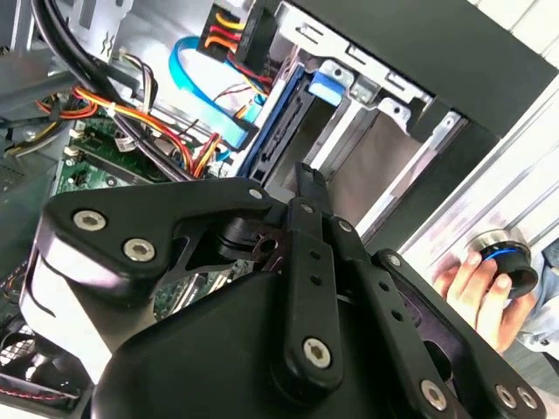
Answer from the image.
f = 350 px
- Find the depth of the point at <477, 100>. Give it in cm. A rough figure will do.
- The point at <477, 100> appears at a camera distance of 16 cm.
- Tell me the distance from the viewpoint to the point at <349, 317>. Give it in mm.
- The camera is separated from the point at <349, 317> by 90 mm.
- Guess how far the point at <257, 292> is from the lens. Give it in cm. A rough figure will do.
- Along the camera's viewing axis, the point at <257, 292> is 8 cm out.
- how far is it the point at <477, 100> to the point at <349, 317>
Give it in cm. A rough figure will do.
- The point at <477, 100> and the point at <349, 317> are 12 cm apart.
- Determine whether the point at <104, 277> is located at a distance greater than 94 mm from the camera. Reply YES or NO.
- NO
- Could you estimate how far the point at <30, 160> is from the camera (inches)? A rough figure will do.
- Looking through the camera, the point at <30, 160> is about 14 in away.
